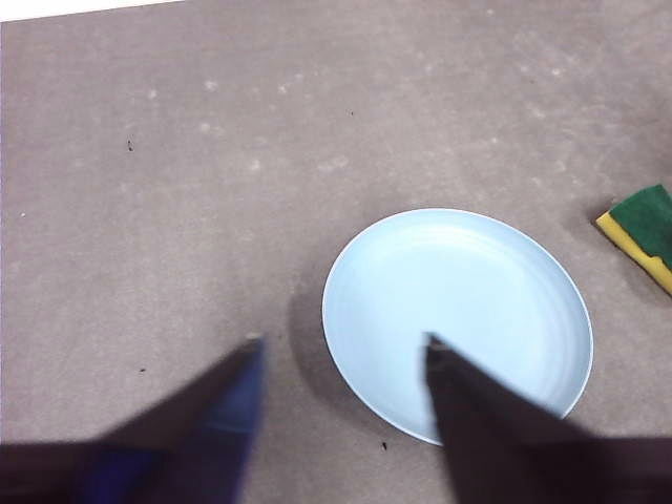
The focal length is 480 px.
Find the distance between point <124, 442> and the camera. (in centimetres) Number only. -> 7.6
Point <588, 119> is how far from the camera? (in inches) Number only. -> 21.4
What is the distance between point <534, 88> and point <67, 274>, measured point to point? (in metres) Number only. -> 0.536
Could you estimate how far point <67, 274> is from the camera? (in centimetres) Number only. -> 40.0
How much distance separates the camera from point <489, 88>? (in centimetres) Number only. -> 57.3
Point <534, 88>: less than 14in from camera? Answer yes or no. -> no
